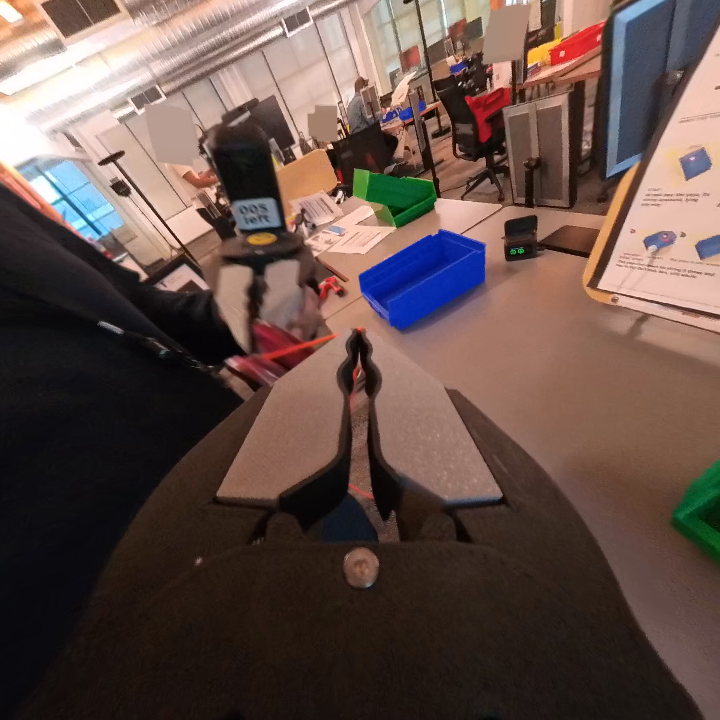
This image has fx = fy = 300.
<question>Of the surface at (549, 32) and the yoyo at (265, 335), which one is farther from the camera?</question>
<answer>the surface at (549, 32)</answer>
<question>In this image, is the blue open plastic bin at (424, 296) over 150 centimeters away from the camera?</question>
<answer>nope</answer>
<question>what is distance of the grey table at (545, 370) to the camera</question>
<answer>54.7 centimeters</answer>
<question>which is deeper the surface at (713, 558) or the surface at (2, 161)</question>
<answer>the surface at (2, 161)</answer>
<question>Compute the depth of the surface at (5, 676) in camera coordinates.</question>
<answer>15.2 centimeters</answer>
